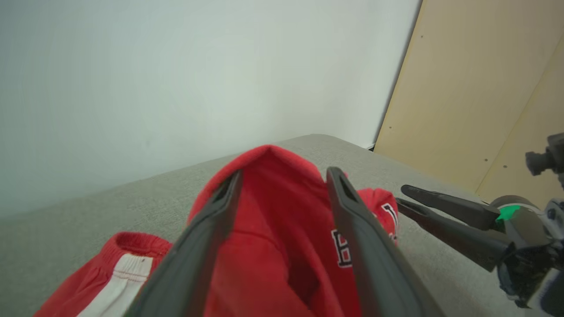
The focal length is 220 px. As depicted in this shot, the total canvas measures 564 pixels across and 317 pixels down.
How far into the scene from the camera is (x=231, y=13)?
1.534ft

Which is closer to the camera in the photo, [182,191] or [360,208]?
[360,208]

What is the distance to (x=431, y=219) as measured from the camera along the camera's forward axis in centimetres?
16.7

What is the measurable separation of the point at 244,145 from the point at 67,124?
37.8 cm

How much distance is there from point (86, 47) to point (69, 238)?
294 millimetres

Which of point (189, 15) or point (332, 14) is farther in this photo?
point (332, 14)

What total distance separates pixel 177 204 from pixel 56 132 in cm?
24.8

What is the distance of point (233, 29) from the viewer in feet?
1.584

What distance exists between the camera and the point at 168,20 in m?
0.389

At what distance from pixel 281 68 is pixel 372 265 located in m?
0.624

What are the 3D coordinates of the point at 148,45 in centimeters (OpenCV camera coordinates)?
(-23.6, -19.8, 38.1)

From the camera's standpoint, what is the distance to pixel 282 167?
4.67 inches

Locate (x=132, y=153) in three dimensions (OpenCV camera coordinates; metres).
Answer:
(-0.291, 0.000, 0.424)

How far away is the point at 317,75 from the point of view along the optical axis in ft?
2.424

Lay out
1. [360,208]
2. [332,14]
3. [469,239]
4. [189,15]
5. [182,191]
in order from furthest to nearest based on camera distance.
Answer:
[332,14], [189,15], [182,191], [469,239], [360,208]

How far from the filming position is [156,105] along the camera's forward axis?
426 millimetres

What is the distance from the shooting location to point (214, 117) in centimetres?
52.9

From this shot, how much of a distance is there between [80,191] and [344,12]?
86.9 cm

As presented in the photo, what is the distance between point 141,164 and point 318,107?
0.604 m

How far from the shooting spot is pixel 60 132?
33.4cm

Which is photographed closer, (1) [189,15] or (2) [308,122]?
(1) [189,15]

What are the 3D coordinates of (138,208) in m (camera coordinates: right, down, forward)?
(-0.175, 0.069, 0.266)

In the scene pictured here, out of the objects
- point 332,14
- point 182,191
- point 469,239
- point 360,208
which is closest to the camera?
point 360,208
